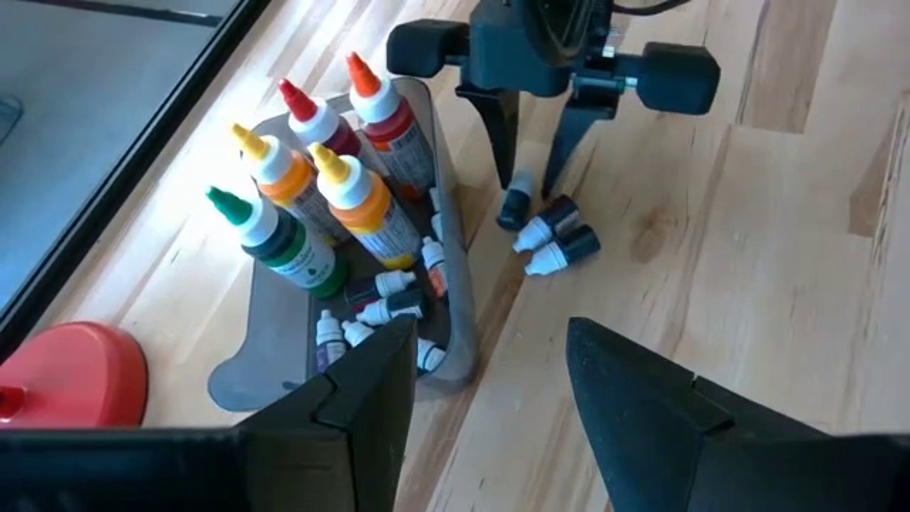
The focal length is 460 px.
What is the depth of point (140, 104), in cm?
205.9
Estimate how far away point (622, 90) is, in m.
0.259
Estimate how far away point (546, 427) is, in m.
0.262
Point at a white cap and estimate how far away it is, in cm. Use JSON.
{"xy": [314, 130], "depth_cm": 27.5}
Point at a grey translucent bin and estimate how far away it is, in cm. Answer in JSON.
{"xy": [238, 384], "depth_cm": 24.6}
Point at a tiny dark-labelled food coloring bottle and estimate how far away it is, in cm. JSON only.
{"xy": [558, 219], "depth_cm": 29.4}
